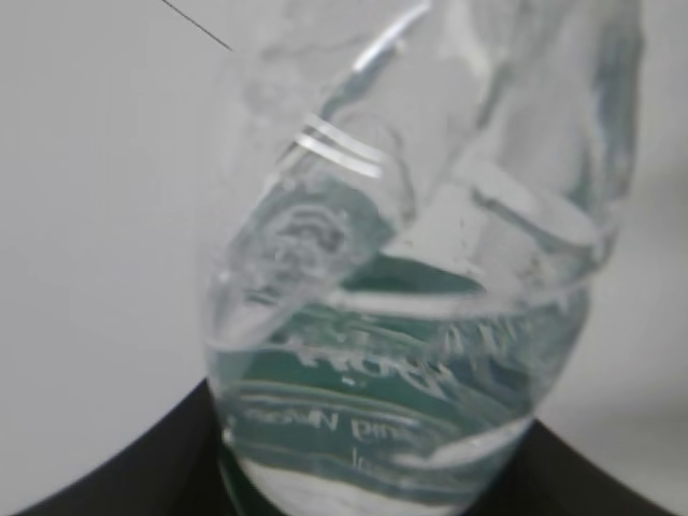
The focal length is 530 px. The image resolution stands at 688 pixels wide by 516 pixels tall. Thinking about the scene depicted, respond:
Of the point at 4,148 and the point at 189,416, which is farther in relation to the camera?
the point at 4,148

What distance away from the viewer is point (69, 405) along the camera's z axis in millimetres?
337

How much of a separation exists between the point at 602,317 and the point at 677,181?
2.46 inches

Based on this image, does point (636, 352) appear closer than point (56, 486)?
Yes

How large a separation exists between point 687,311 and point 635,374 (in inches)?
1.08

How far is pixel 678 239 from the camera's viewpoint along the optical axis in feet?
0.65

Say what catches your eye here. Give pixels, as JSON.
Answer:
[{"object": "bottle", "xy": [409, 355]}]

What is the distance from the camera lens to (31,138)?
1.128 feet

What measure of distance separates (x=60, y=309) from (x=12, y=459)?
0.09 m

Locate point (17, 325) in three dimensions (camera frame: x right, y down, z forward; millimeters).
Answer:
(-203, 53, 333)

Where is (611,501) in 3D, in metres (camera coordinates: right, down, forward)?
(0.035, 0.034, 0.069)

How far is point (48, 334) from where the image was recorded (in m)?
0.34

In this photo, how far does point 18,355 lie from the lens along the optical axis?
0.33 metres

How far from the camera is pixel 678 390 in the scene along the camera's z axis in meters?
0.17

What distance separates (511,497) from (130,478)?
5.5 centimetres

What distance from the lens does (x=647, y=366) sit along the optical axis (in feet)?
0.60

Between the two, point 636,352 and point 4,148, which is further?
point 4,148

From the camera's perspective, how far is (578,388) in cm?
19.8
